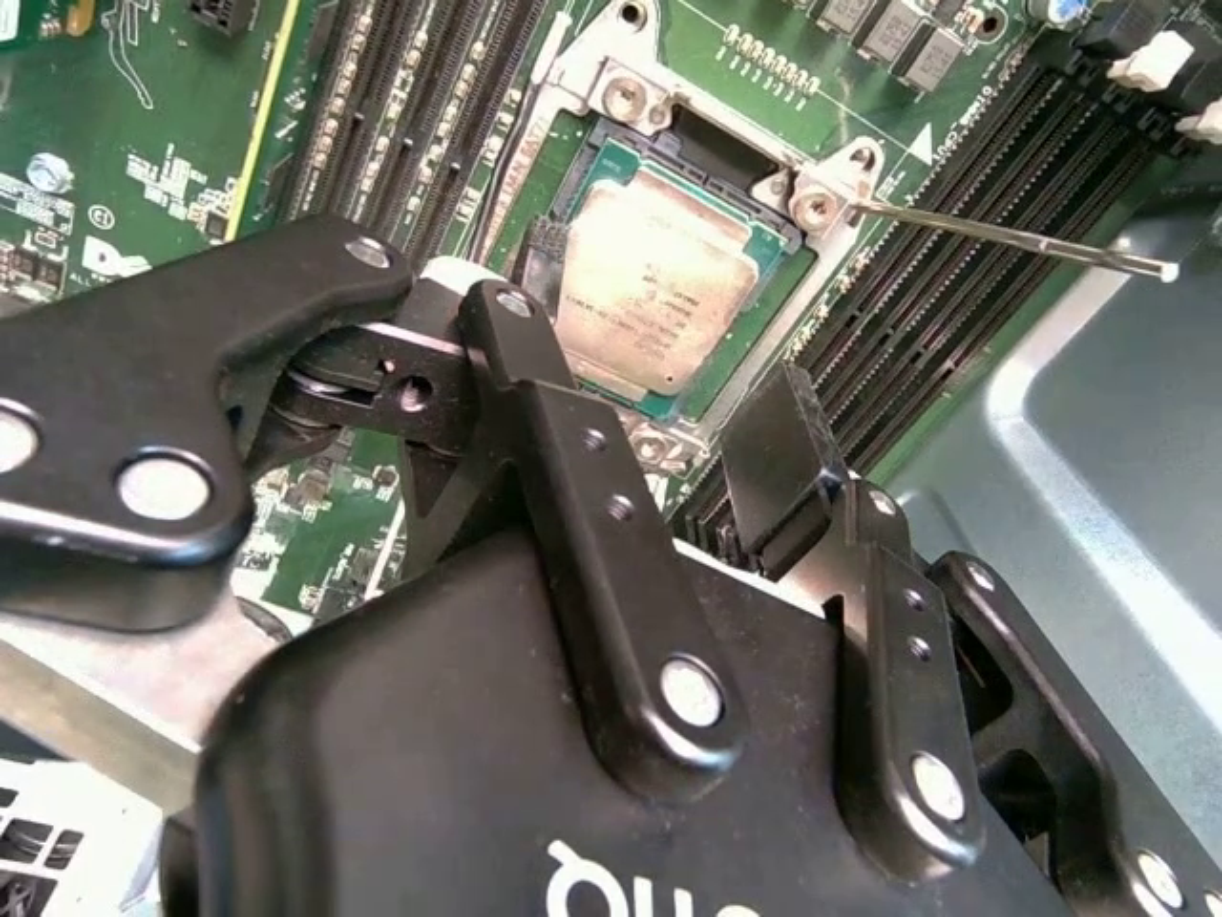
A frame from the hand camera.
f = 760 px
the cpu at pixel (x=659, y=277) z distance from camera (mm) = 168
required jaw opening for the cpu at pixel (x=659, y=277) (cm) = 4.2
